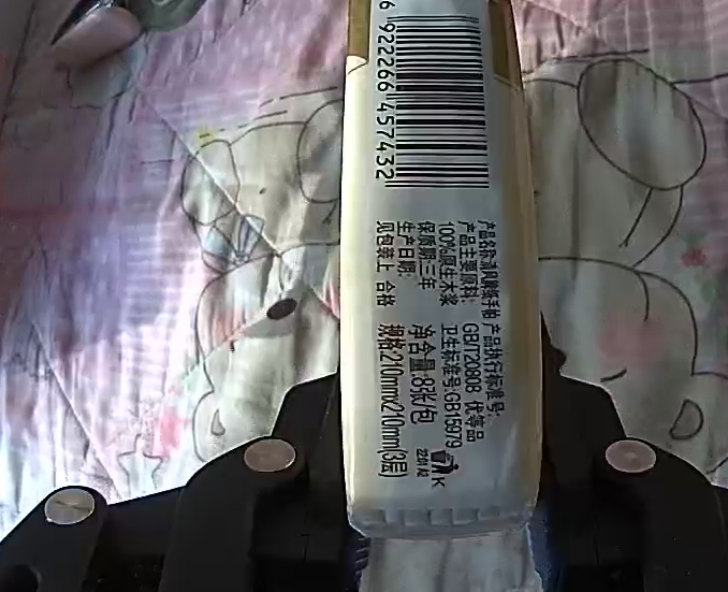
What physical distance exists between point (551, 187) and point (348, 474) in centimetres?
13.2

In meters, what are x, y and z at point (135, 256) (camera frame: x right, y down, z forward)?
(-0.095, -0.013, 0.265)

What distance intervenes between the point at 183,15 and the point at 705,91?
22.8 cm

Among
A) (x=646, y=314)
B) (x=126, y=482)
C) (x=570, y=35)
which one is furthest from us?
(x=126, y=482)

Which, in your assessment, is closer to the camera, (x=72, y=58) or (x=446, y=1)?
(x=446, y=1)

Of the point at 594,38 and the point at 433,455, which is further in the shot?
the point at 594,38

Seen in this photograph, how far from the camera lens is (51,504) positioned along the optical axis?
7.6 cm

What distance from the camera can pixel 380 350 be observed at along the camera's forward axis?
76mm

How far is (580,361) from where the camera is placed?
0.17m

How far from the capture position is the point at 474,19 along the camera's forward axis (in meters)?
0.09

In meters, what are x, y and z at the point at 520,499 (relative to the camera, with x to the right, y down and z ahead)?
(0.017, 0.024, 0.073)

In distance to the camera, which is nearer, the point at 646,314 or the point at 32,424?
the point at 646,314

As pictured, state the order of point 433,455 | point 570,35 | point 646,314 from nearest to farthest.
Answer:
point 433,455
point 646,314
point 570,35

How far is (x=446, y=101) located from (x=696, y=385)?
0.12m

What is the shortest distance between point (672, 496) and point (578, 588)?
0.62 inches

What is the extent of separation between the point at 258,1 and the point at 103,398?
17.9cm

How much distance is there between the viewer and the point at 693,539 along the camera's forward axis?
6.5 cm

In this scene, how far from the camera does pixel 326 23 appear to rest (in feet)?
0.76

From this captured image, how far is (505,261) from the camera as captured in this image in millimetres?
79

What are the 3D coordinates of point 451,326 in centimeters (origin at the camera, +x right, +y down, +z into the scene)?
(1.0, 0.4, 7.6)

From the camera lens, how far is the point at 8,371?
303mm

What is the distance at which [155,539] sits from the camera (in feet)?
0.26

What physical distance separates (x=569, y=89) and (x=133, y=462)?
21.0 cm
